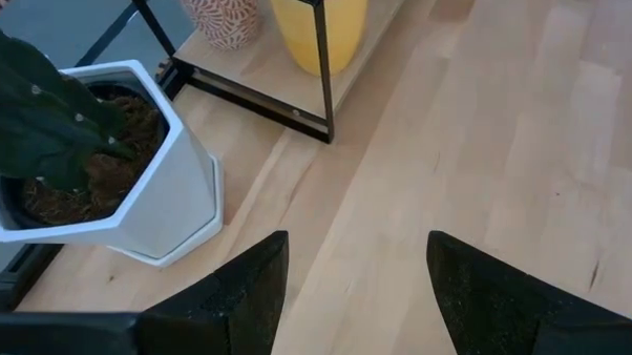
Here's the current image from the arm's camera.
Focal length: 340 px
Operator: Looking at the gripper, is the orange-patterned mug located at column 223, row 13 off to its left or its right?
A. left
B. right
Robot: A
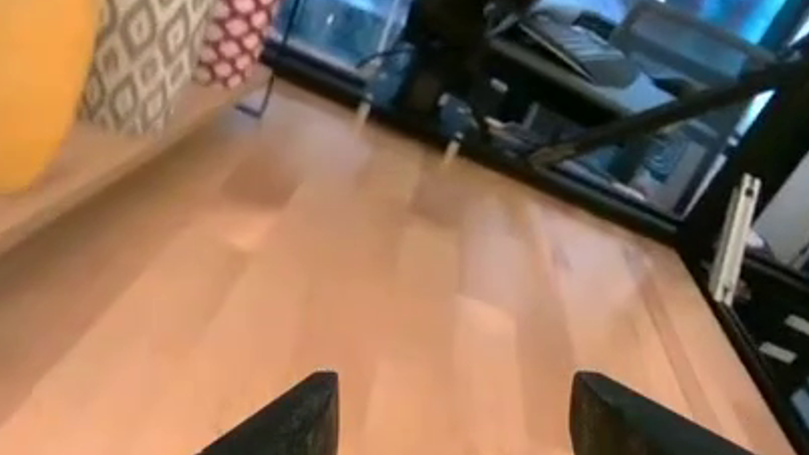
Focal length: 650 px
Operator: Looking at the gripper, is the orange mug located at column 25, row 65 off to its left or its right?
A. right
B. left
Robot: B
